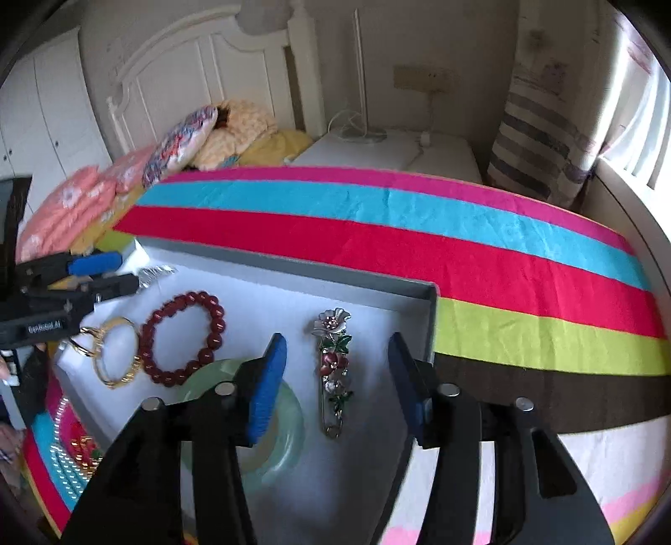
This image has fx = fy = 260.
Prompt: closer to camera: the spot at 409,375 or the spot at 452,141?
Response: Pretty sure it's the spot at 409,375.

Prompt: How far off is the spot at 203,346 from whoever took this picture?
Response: I'd estimate 15.9 centimetres.

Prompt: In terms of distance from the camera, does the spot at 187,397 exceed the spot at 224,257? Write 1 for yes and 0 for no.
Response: 0

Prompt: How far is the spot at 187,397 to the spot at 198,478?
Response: 10.1 centimetres or so.

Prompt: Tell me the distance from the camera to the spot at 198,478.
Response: 3.8 centimetres or so.

